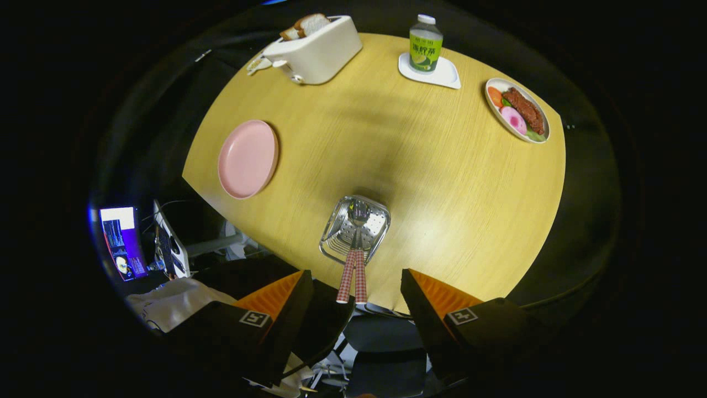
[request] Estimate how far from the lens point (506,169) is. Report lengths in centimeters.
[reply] 26.5
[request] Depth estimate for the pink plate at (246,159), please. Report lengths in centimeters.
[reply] 37.4
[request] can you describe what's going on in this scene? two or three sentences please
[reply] a wide-angle view looks down on a light wooden table with a toaster holding bread, an empty plate, a bottle on a small tray and a dish of food. near the front edge there's a shiny metal container with a patterned handle sticking out of it. the gripper's two dark fingers reach in from the bottom, and a lit screen is visible off to the left.
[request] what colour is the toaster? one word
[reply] white
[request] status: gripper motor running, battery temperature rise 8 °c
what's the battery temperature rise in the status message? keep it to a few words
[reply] 8 °c
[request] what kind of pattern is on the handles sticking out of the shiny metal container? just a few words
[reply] a red and white checked pattern
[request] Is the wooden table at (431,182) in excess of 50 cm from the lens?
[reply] No.
